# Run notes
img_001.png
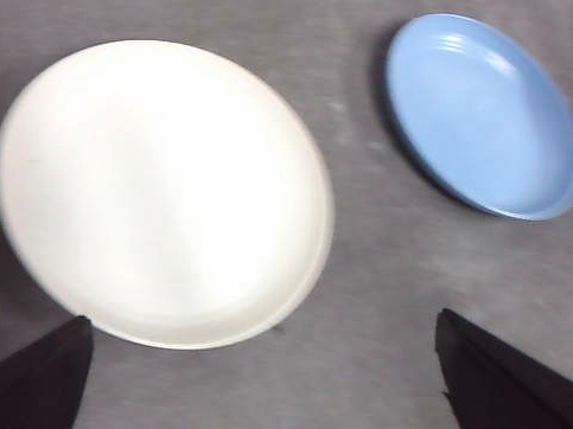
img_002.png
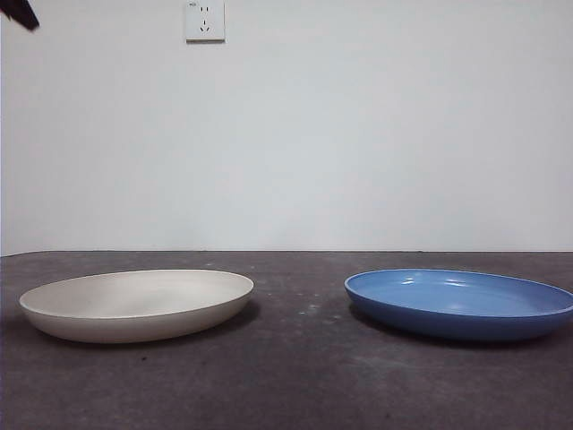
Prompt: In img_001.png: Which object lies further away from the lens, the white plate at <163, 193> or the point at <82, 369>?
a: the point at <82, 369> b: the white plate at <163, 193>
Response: b

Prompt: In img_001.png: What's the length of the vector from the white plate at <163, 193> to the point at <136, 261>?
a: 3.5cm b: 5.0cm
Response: b

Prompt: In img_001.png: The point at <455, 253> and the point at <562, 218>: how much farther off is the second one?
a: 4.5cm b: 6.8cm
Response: b

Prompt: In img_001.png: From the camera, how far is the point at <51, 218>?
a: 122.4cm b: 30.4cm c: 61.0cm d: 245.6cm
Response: b

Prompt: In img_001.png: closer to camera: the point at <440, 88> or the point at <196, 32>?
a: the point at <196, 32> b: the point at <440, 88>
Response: a

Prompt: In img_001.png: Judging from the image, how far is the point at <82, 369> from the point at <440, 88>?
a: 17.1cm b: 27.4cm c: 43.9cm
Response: c

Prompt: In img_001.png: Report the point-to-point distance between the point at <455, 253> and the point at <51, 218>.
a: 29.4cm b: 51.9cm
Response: a

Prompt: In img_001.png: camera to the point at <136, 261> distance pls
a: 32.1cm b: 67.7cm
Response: a

